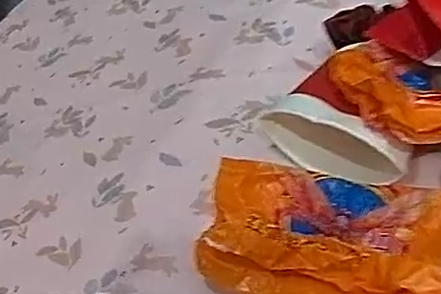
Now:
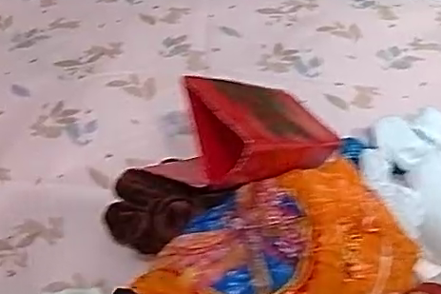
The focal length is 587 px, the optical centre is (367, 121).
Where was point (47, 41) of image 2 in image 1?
out of view
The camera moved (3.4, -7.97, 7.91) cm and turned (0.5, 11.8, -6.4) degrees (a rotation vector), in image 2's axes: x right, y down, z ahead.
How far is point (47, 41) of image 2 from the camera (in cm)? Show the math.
In image 1: out of view, so can't triangulate
Estimated depth ≈ 40.0 cm
